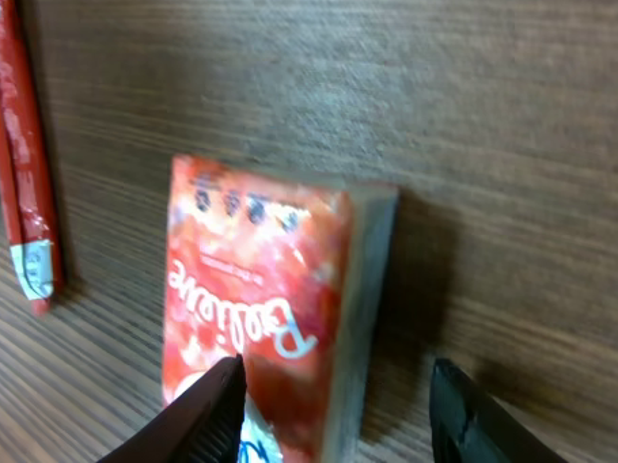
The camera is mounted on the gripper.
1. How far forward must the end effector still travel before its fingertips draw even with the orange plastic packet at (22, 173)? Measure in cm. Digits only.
9.7
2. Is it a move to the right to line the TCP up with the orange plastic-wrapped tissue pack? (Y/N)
N.
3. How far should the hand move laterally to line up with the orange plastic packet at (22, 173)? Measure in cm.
left 12.9
